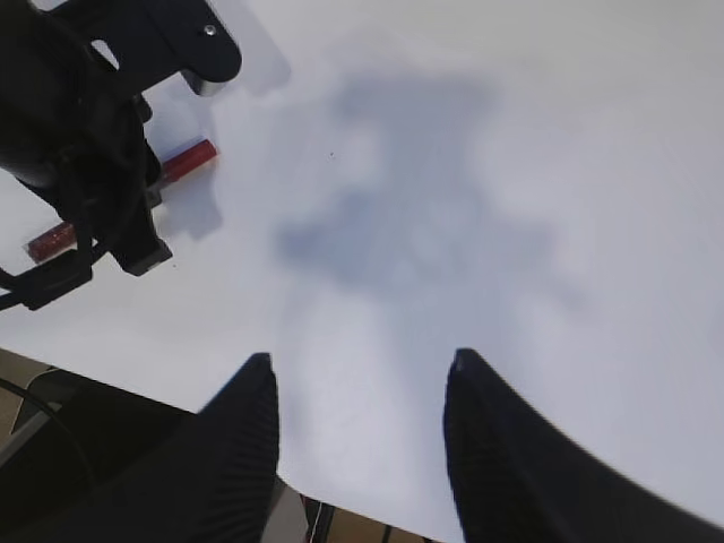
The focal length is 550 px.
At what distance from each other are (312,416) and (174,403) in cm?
8.3

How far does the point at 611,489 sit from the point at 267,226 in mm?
297

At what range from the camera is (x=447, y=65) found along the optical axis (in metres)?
0.36

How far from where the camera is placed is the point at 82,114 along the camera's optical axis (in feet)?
0.66

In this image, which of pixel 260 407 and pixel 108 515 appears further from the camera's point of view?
pixel 260 407

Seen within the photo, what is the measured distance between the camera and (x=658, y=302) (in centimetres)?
34.1

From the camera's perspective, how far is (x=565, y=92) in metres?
0.36

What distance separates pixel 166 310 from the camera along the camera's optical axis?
1.125 feet

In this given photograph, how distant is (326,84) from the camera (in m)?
0.36

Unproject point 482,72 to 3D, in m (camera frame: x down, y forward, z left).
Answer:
(-0.115, 0.362, -0.077)

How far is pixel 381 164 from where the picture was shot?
0.35 meters

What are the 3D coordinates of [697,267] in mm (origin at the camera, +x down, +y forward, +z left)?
(10, 344, -204)

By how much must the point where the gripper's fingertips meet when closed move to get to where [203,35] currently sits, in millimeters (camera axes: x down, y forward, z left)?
(-112, 105, 64)

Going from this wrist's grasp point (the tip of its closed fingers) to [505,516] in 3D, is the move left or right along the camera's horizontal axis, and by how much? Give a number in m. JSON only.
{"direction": "right", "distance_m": 0.021}

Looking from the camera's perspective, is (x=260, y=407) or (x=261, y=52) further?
(x=261, y=52)

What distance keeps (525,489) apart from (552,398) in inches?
11.15

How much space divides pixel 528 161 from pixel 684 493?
217 millimetres

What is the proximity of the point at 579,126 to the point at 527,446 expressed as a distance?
1.039 ft

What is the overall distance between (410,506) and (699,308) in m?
0.21

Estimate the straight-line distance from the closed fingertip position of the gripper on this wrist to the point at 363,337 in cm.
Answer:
22.0

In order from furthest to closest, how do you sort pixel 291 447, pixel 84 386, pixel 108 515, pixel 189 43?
pixel 84 386 > pixel 291 447 > pixel 189 43 > pixel 108 515

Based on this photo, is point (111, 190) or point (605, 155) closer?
point (111, 190)

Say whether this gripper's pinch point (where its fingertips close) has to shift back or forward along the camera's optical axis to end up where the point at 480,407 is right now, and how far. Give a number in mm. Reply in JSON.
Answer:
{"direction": "back", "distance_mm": 28}

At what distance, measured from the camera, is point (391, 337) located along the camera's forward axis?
33.9 cm

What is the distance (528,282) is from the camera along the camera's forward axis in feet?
1.12

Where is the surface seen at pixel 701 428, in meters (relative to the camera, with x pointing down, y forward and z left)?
(0.105, 0.330, -0.199)

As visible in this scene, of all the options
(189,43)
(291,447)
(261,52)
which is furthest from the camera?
(261,52)
